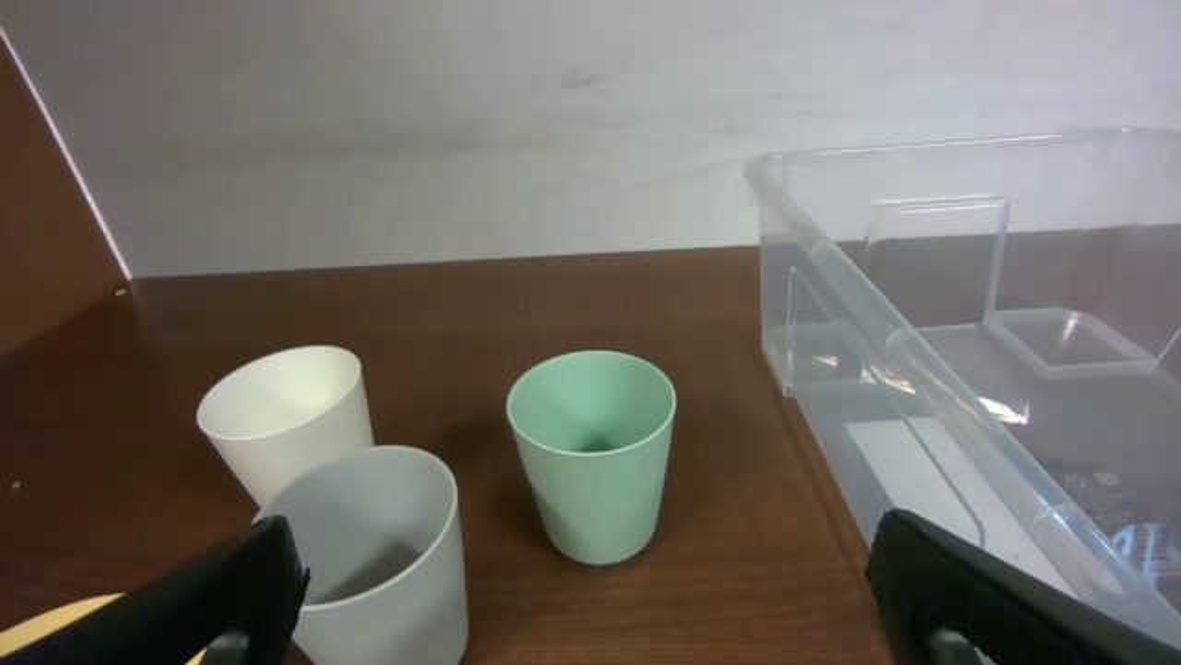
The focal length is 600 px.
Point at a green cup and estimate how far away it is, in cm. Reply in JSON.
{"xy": [593, 399], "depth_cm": 31.4}
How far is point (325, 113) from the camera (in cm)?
56.6
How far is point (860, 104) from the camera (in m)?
0.546
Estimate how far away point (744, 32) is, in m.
0.520
